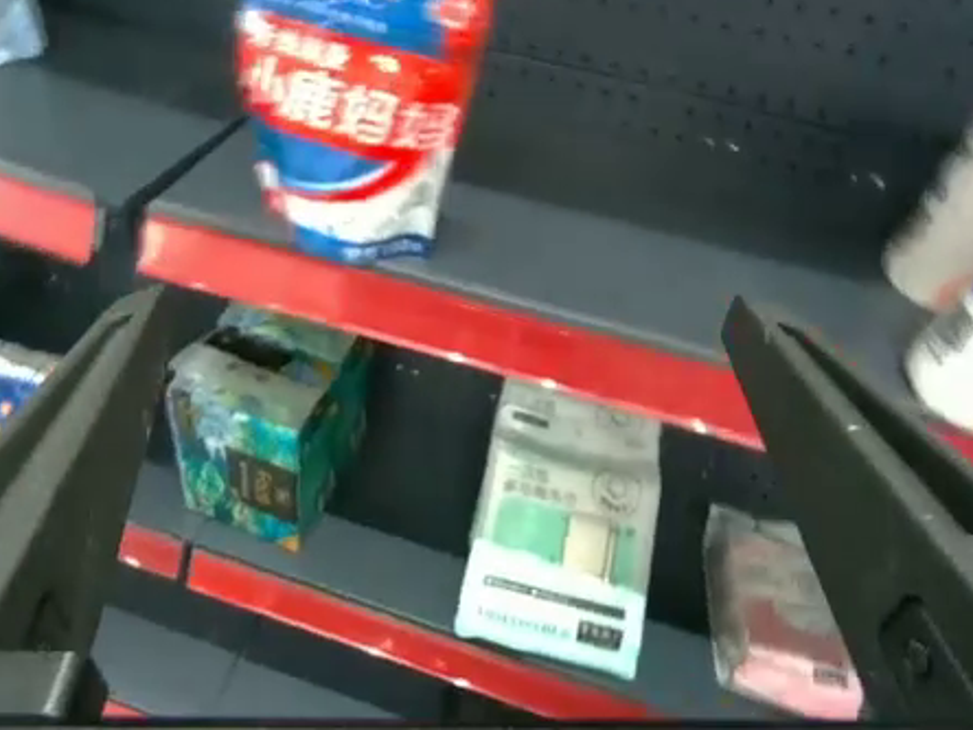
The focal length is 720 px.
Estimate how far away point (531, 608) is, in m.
0.662
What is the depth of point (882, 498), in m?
0.089
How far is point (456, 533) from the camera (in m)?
0.754
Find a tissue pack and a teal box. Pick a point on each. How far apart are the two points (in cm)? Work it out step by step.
Tissue pack: at (555, 588), depth ≈ 66.9 cm
Teal box: at (266, 389), depth ≈ 61.8 cm
Gap in the image plane ≈ 31.9 cm
Depth gap = 66.9 − 61.8 = 5.1 cm
Straight-line distance = √(gap in the image plane² + depth gap²) = √(31.9² + 5.1²) = 32.3 cm
